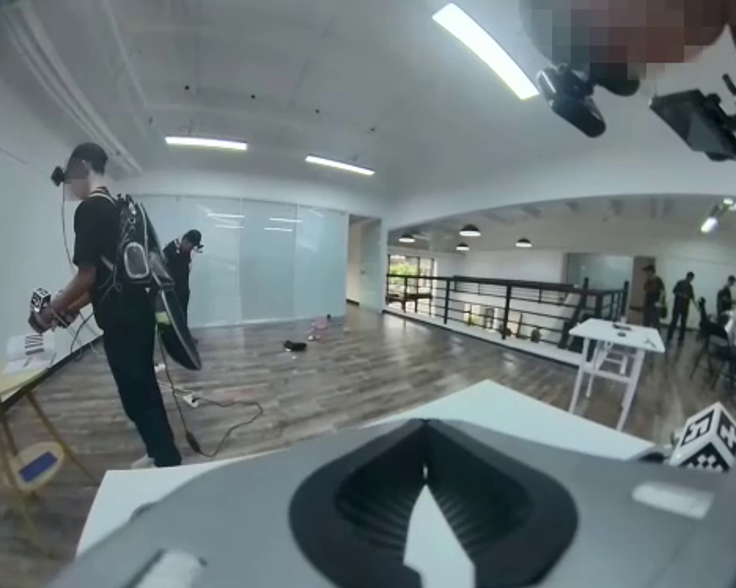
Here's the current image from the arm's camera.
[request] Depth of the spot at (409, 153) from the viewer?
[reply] That's 4.35 m.
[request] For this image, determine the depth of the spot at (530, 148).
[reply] That's 2.43 m.
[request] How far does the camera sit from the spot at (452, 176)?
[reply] I'd estimate 3.70 m.
